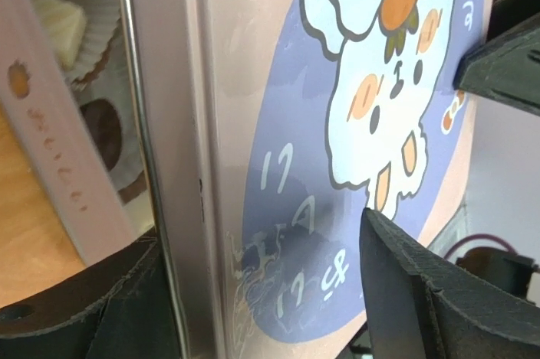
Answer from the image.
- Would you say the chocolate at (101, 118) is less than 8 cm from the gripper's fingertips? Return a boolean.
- False
